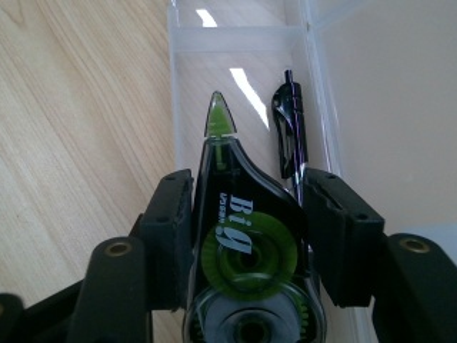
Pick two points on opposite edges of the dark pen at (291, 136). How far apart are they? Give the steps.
Actual span ≈ 1.3 cm
Opposite edges: (279, 137), (304, 135)
Apparent span = √((304 - 279)² + (137 - 135)²) = 25 px
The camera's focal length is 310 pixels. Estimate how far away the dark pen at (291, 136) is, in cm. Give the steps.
Distance = focal length · actual span / apparent span = 310 · 1.3 / 25 = 16.1 cm
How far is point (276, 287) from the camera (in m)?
0.076
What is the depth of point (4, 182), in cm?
14.7
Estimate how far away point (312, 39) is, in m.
0.181
